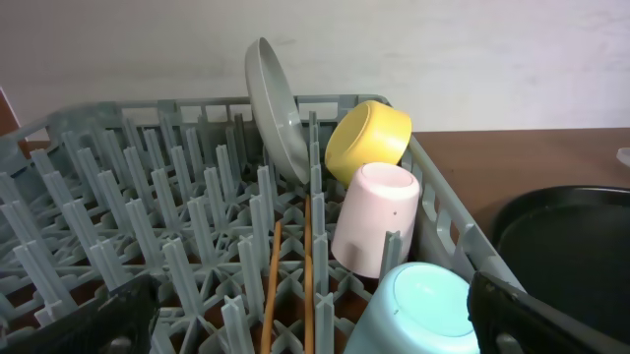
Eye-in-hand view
* **side offset from the gripper to the black tray at pixel (561, 230):** right: 11 in
* **the yellow bowl at pixel (370, 137) offset left or right of the fingertips:** right: 2 in
* **the black tray at pixel (561, 230) forward distance from tips along the tool axis:** 9 in
* **remaining end effector advance to the yellow bowl at pixel (370, 137):** 10 in
